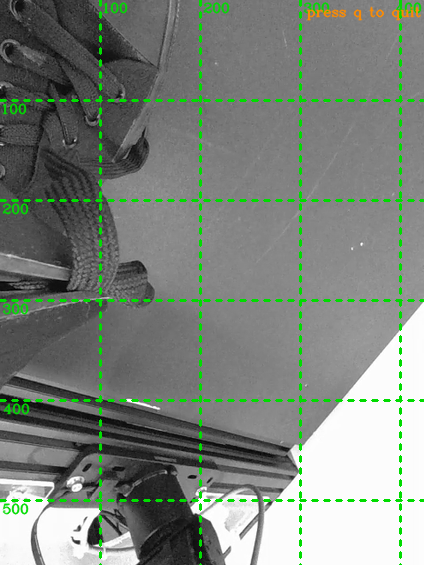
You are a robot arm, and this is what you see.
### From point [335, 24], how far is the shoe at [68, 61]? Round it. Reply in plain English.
Somewhere around 20 centimeters.

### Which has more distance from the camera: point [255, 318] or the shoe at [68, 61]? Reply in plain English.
It would be point [255, 318].

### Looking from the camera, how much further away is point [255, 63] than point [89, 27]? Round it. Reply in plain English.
Point [255, 63] is 9 centimeters farther back.

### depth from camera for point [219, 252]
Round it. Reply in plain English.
29 centimeters.

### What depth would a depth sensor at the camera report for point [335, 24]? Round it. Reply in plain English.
25 centimeters or so.

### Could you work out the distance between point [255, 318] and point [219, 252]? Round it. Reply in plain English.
Around 9 centimeters.

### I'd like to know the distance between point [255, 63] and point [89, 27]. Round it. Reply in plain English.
Estimated: 13 centimeters.

